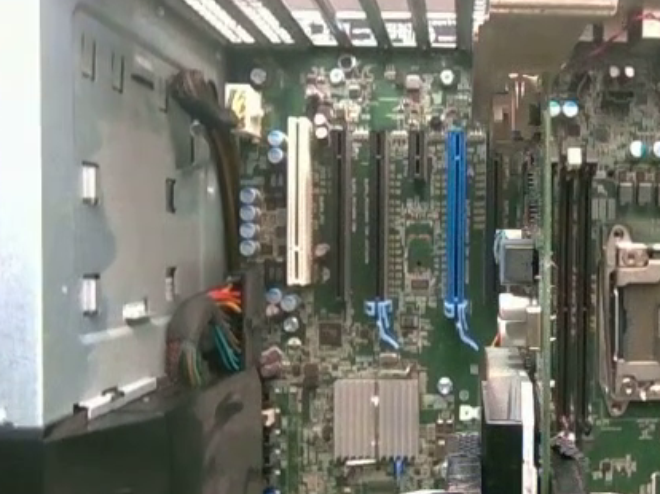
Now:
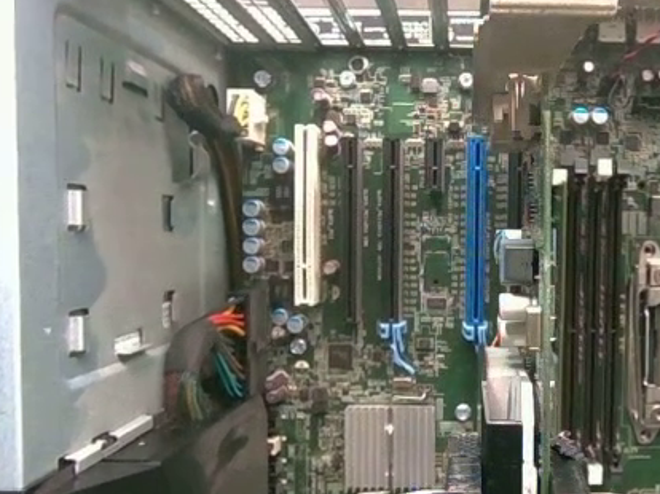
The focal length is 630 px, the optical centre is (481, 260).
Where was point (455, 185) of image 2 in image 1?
[436, 174]
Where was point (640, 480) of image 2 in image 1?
[611, 450]
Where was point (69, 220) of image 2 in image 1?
[83, 194]
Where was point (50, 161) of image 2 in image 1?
[68, 141]
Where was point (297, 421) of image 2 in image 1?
[290, 395]
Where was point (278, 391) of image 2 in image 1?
[272, 366]
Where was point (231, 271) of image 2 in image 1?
[229, 253]
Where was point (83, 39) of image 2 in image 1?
[97, 34]
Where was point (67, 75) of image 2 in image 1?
[83, 66]
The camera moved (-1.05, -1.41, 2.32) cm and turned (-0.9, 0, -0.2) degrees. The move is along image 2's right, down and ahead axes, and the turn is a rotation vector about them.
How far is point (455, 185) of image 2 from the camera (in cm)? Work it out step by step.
In image 1: (436, 174)
Lens distortion: small
Corrected for the turn = (436, 174) rotated by (0.9, 0, 0.2) degrees = (436, 164)
Parallax in y = 164 − 185 = -21 px
Pixels from centre = 164 − 260 = -96 px
Depth = (focal length × move down − pixels from centre × move ahead) / parallax = (630 × (-1.41) − (-96) × 2.32) / (-21) = (-888.3 − (-222.72)) / (-21) = -665.58 / (-21) = 31.7 cm
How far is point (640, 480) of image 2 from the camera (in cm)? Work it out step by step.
In image 1: (611, 450)
Lens distortion: small
Corrected for the turn = (611, 450) rotated by (0.9, 0, 0.2) degrees = (610, 440)
Parallax in y = 440 − 480 = -40 px
Pixels from centre = 440 − 260 = 180 px
Depth = (focal length × move down − pixels from centre × move ahead) / parallax = (630 × (-1.41) − 180 × 2.32) / (-40) = (-888.3 − 417.6) / (-40) = -1305.9 / (-40) = 32.6 cm
